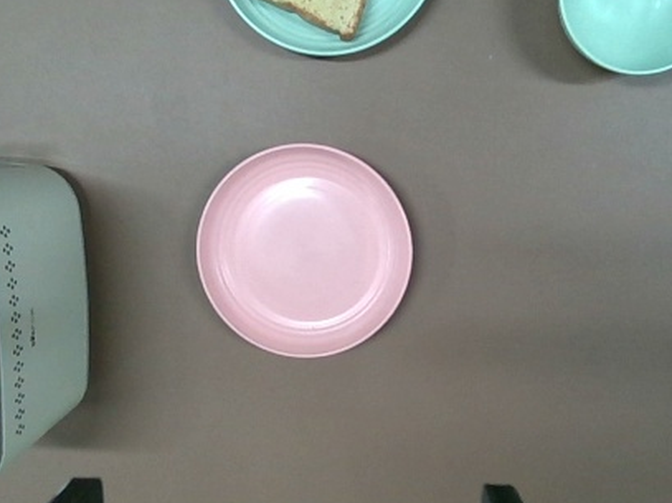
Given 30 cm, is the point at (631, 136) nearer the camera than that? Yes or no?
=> no
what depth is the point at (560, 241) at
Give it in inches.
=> Around 23.4 in.
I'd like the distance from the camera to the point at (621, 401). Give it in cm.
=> About 61.1 cm.
